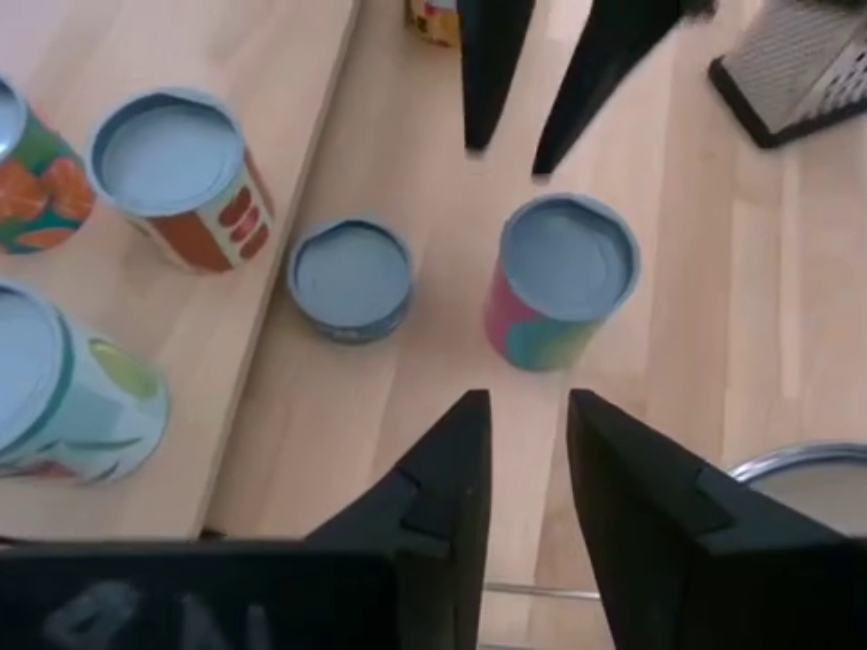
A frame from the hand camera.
> Would it be a mistake to describe the box grater as being to the right of the shorter blue can at [353, 277] in this photo?
[A] no
[B] yes
[A]
> From the camera's viewpoint, should the box grater be moved right or left to close the sideways gap to the pink-sided can at [560, 280]?
[A] right
[B] left
[B]
> Which direction should the pink-sided can at [560, 280] be pushed, toward the camera or away from the camera, so it ends up the same distance from the lens as the box grater?
[A] toward the camera
[B] away from the camera
[B]
> To find the pink-sided can at [560, 280] in the image after spotting the shorter blue can at [353, 277], should I look right or left?
[A] right
[B] left
[A]
> Is the sign of range_to(the box grater) minus range_to(the pink-sided can at [560, 280]) negative or positive?
[A] positive
[B] negative
[A]
